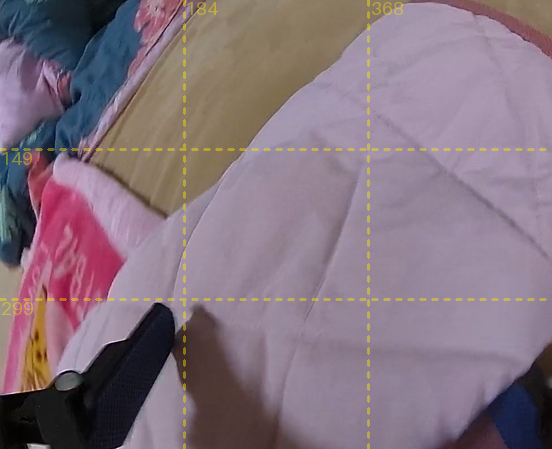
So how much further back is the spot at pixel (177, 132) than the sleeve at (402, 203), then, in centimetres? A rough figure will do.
approx. 16 cm
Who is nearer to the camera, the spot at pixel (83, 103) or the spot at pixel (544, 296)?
the spot at pixel (544, 296)
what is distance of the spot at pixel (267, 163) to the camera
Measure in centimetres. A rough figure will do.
approx. 14 cm
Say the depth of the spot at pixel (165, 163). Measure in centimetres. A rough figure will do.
approx. 26 cm
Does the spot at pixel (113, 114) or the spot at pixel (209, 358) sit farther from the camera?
the spot at pixel (113, 114)
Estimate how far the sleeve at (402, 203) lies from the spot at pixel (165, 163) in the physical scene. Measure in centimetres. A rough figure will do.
approx. 21 cm
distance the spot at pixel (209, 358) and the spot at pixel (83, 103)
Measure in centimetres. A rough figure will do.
approx. 50 cm
